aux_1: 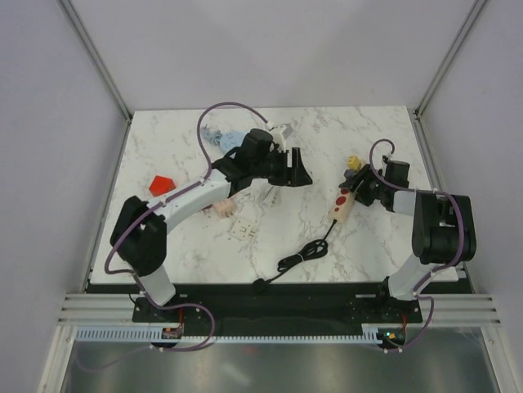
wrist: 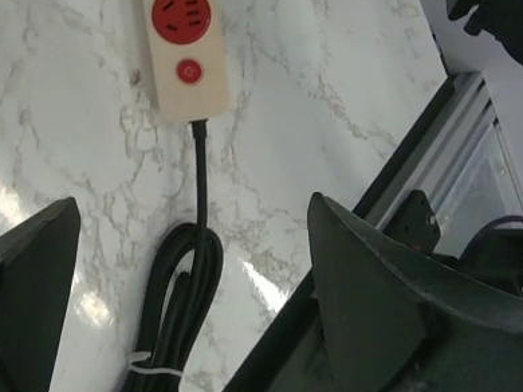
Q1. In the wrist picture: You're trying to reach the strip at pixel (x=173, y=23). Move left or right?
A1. Left.

